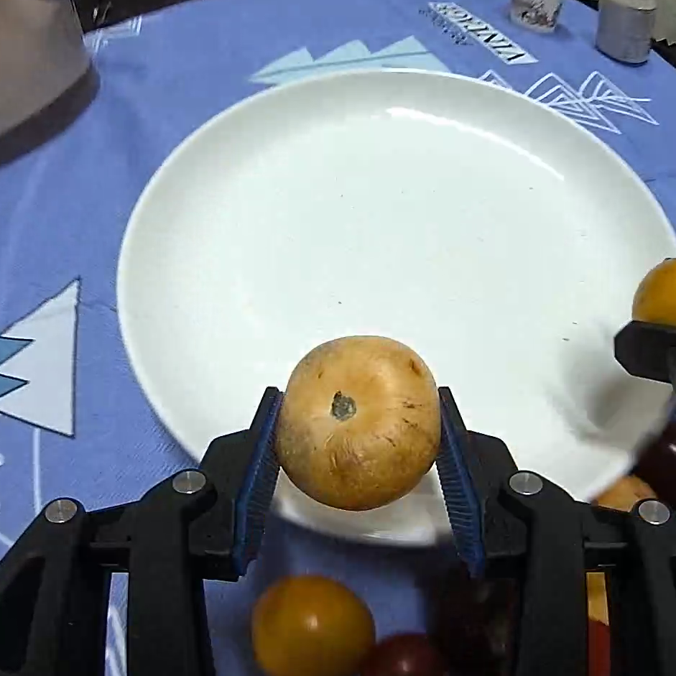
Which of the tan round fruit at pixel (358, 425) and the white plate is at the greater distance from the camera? white plate
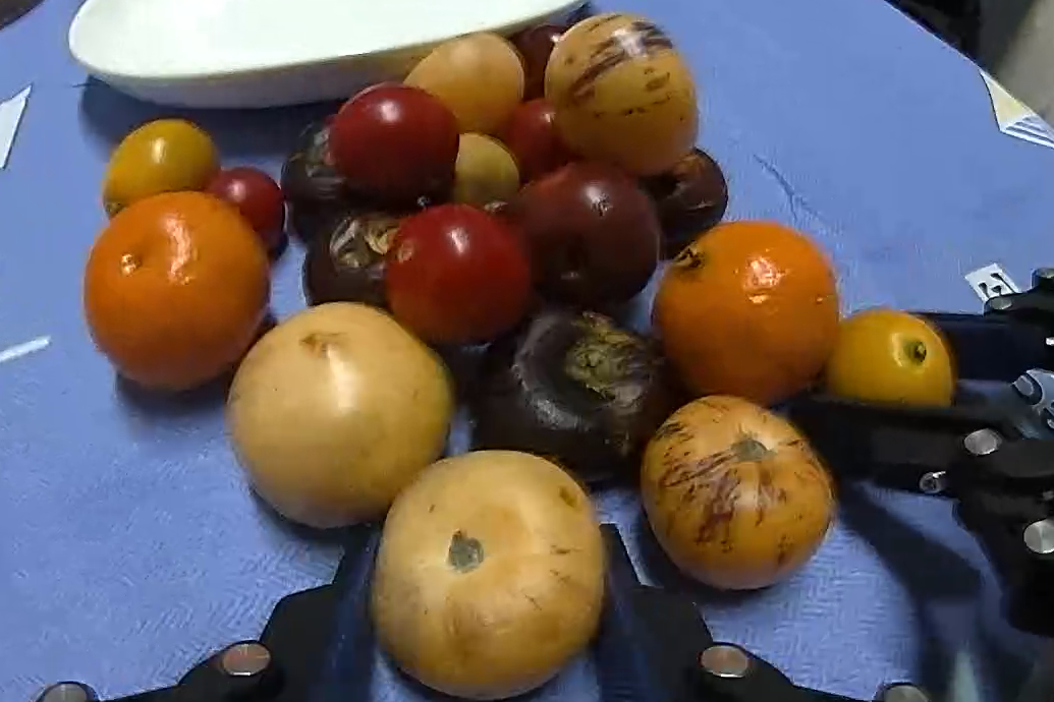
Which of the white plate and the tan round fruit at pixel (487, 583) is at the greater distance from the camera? white plate
